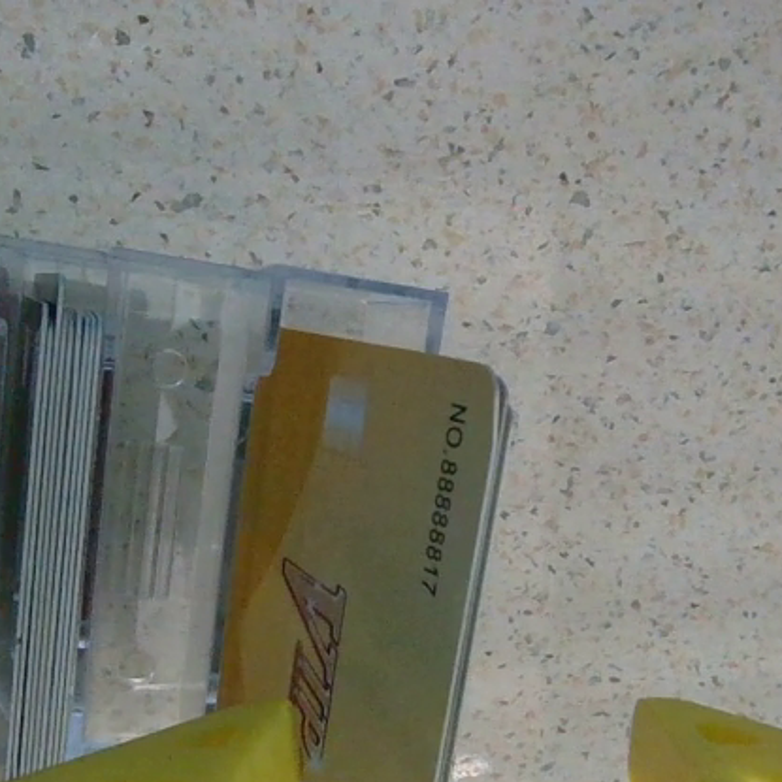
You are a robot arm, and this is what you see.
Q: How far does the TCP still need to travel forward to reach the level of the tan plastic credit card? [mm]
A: 32 millimetres
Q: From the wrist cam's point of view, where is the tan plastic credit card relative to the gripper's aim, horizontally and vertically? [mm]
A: 13 millimetres to the left, then 26 millimetres up
